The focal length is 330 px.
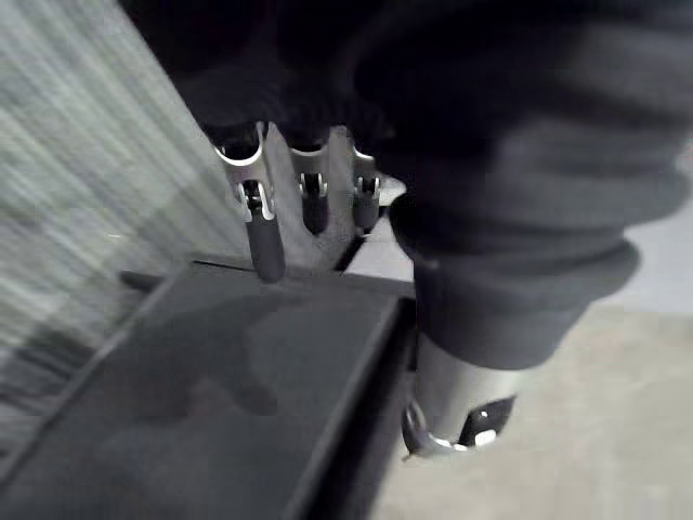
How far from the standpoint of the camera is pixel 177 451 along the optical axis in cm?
22.2

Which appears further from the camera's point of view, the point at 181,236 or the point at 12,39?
the point at 181,236

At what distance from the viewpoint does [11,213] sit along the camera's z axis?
46.6cm

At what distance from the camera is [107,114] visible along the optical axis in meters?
0.54

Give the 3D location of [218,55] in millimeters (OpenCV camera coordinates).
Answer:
(-26, -41, 62)

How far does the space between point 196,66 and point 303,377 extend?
7.55 inches

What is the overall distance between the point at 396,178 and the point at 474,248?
0.075 feet

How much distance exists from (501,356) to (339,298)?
0.583 ft

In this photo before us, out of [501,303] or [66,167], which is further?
[66,167]

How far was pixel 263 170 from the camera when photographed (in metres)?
0.13

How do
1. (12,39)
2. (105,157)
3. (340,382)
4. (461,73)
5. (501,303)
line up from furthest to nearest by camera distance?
1. (105,157)
2. (12,39)
3. (340,382)
4. (501,303)
5. (461,73)

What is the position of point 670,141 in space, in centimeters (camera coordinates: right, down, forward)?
(4.6, -1.9, 4.8)

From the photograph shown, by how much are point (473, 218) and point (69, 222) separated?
0.67 meters

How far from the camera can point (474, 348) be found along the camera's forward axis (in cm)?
8.2

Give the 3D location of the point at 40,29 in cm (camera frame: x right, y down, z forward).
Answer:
(-44.6, -34.4, 45.1)

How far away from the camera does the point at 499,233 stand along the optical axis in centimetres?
6.3

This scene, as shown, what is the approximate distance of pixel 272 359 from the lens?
23.9 cm

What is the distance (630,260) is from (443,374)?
0.05 metres

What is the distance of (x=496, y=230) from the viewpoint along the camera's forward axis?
63mm

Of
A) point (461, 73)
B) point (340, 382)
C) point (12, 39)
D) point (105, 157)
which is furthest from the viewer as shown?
point (105, 157)

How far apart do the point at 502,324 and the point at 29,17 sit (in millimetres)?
708

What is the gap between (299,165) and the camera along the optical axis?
155 mm

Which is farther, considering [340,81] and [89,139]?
[89,139]
